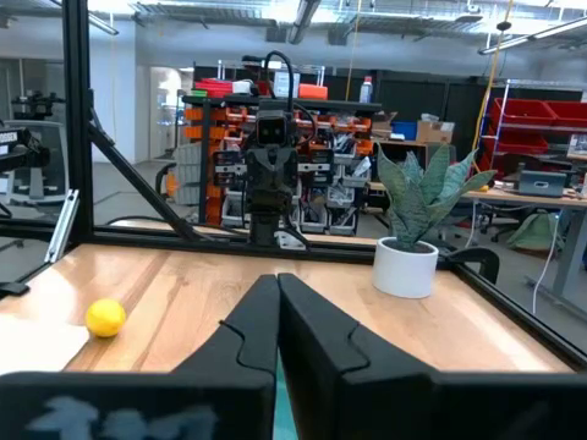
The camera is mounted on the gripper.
Query: In the camera's view, would moving the gripper a little to the left bring it sideways nearer to the lemon?
Options: yes | no
Result: yes
Query: With x growing to the right, is centre_x minus the lemon's x less than zero?
Options: yes | no
Result: no
